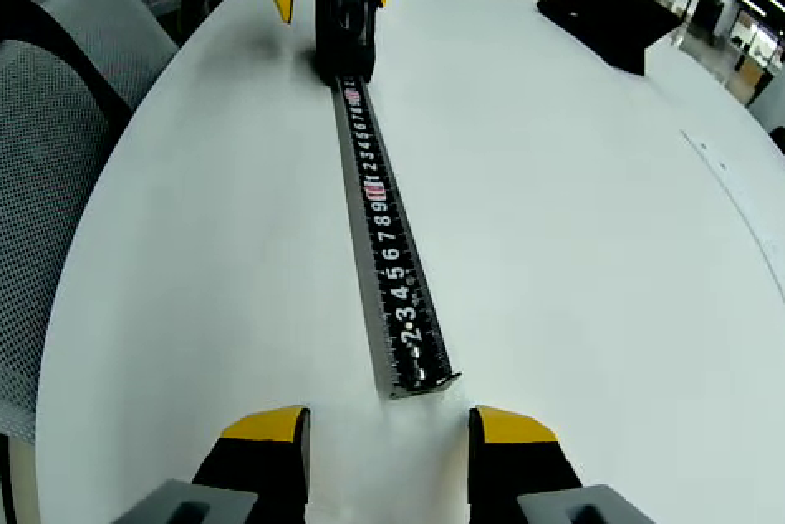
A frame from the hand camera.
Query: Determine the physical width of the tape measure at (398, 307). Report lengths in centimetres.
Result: 2.6 cm
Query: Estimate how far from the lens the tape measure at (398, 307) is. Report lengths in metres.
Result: 0.138 m
